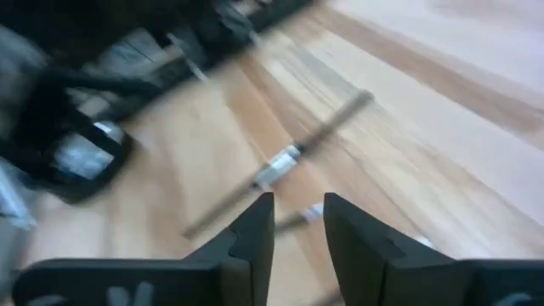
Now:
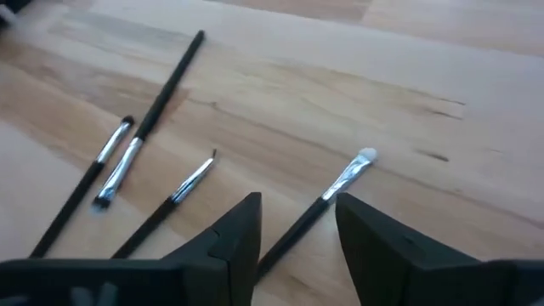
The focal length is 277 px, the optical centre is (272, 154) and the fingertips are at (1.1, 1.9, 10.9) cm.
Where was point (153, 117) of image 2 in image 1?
[306, 146]
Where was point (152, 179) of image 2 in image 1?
[298, 195]
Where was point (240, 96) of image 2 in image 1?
[381, 162]
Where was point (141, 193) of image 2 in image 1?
[289, 202]
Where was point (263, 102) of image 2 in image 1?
[394, 175]
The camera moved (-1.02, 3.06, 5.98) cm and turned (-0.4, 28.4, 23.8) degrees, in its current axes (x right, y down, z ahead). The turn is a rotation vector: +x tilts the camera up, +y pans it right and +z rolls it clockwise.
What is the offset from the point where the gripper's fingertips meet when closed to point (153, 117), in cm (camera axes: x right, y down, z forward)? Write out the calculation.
Match in image 1: (306, 146)
Lens distortion: small
With the camera's turn undone = (306, 146) rotated by (0.4, -28.4, -23.8) degrees = (160, 160)
Parallax in y = 160 - 117 = 43 px
Pixels from centre = 160 - 154 = 6 px
Depth = (focal length × move down - pixels from centre × move ahead) / parallax = (277 × 3.06 - 6 × 5.98) / 43 = (847.62 - 35.88) / 43 = 811.74 / 43 = 18.9 cm
Right of the camera = (x - centre x) × depth / focal length = (153 - 272) × 18.9 / 277 = -8.1 cm
Down from the camera = (y - centre y) × depth / focal length = (117 - 154) × 18.9 / 277 = -2.5 cm
From the fingertips = (right, down, depth) - fingertips = (-8.1, -2.5, 18.9) - (1.1, 1.9, 10.9) = (-9.2, -4.4, 8.0) cm
Is that point where the fingertips would close? no
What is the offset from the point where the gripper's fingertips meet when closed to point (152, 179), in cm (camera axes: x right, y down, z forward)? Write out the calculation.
Match in image 1: (298, 195)
Lens distortion: small
With the camera's turn undone = (298, 195) rotated by (0.4, -28.4, -23.8) degrees = (174, 211)
Parallax in y = 211 - 179 = 32 px
Pixels from centre = 211 - 154 = 57 px
Depth = (focal length × move down - pixels from centre × move ahead) / parallax = (277 × 3.06 - 57 × 5.98) / 32 = (847.62 - 340.86) / 32 = 506.76 / 32 = 15.8 cm
Right of the camera = (x - centre x) × depth / focal length = (152 - 272) × 15.8 / 277 = -6.8 cm
Down from the camera = (y - centre y) × depth / focal length = (179 - 154) × 15.8 / 277 = 1.4 cm
From the fingertips = (right, down, depth) - fingertips = (-6.8, 1.4, 15.8) - (1.1, 1.9, 10.9) = (-7.9, -0.5, 4.9) cm
Is that point where the fingertips would close? no
